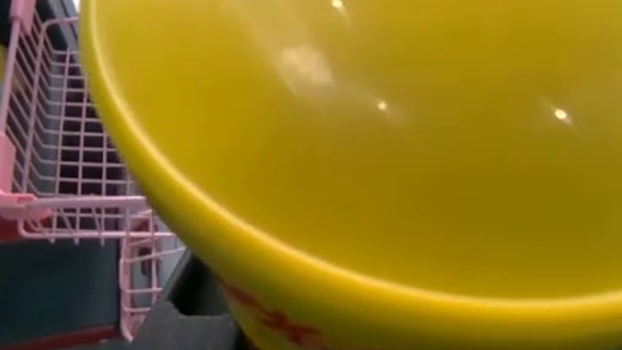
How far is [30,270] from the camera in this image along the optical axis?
1018 mm

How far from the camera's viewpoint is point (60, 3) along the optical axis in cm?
63.6

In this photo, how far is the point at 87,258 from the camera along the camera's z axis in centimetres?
103.7

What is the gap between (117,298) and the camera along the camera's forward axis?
101.7 cm

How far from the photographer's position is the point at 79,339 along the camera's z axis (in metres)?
0.999

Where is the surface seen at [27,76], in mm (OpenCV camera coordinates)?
(-305, -106, 567)

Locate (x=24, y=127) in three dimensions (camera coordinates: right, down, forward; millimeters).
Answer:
(-294, -48, 540)

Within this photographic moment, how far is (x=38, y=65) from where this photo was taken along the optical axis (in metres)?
0.596

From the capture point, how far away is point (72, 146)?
0.632 meters

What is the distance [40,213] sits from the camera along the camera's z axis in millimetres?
459

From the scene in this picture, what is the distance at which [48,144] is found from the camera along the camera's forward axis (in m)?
0.584
